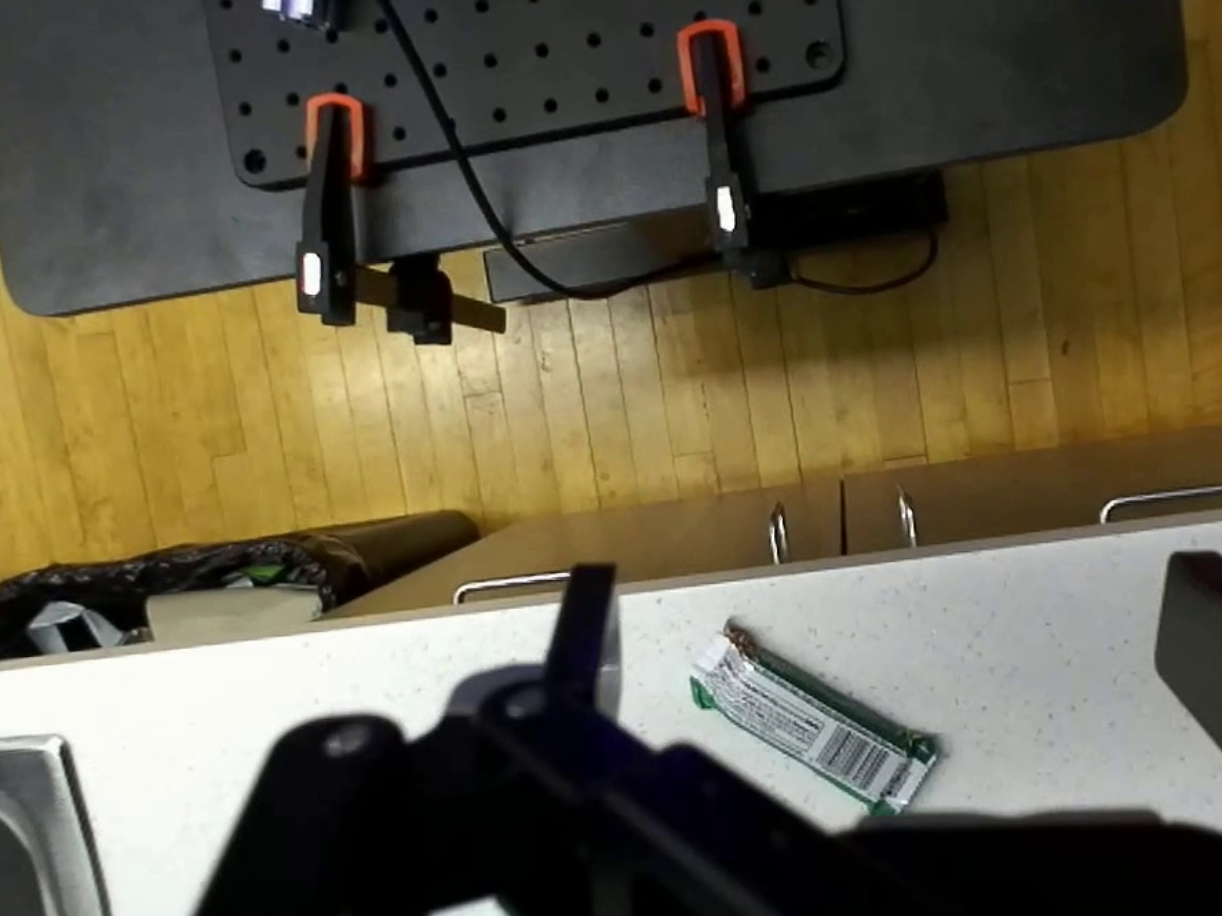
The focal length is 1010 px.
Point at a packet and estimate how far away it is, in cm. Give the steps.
Location: (813, 725)
Edge pixels: (701, 659), (923, 787)
Apparent span = sqrt((923 - 701)**2 + (787 - 659)**2) = 256 px
Physical span ~ 13.6 cm
Depth = focal length * physical span / apparent span = 1010 * 13.6 / 256 = 53.7 cm
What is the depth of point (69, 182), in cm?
54.8
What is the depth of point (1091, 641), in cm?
52.9
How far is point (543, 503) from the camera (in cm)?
146.9
